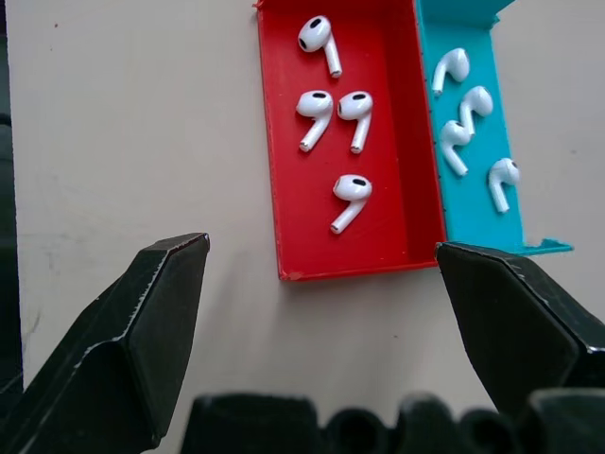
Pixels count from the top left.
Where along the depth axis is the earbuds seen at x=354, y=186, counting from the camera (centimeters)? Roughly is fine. About 18 cm.
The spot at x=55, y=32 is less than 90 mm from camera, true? No.
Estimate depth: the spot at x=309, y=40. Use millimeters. About 191 mm.
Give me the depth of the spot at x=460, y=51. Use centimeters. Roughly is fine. About 21 cm.
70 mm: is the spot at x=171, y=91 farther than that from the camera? Yes.
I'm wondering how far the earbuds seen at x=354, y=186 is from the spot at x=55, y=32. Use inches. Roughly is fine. About 6 in.
